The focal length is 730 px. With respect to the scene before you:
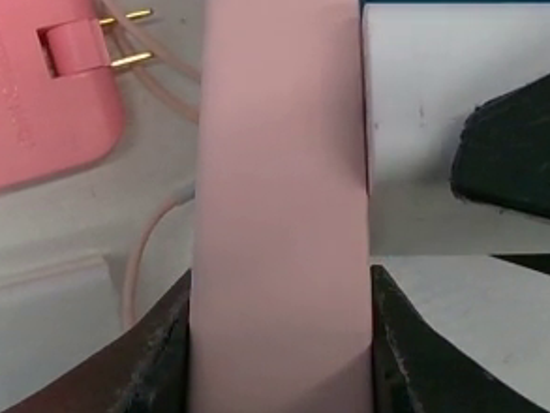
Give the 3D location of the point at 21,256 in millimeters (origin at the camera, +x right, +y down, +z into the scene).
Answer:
(-73, 14, 218)

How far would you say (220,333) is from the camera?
10.7 centimetres

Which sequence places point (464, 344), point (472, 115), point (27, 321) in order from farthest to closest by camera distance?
point (464, 344)
point (27, 321)
point (472, 115)

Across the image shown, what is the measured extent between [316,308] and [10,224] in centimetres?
13.8

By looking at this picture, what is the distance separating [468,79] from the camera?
0.10m

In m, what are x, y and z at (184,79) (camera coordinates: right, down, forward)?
(-0.028, -0.040, 0.231)

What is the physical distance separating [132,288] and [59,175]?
0.131ft

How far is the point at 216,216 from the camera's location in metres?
0.11

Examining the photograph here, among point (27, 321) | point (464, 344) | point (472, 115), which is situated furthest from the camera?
point (464, 344)

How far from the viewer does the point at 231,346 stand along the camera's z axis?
10.6cm

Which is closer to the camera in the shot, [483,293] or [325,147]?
[325,147]

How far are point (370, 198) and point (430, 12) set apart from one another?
0.03 m

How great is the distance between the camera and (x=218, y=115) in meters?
0.12

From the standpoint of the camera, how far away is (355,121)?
0.381 feet

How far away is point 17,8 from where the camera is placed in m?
0.20

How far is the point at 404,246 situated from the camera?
0.12 m

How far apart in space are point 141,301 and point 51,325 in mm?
38

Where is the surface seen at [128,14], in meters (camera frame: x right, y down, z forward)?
(-0.045, -0.059, 0.224)

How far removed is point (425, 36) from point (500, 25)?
12 millimetres

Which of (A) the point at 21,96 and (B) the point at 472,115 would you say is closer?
(B) the point at 472,115

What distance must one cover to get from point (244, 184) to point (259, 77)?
0.02 metres

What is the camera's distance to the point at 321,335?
0.348 feet
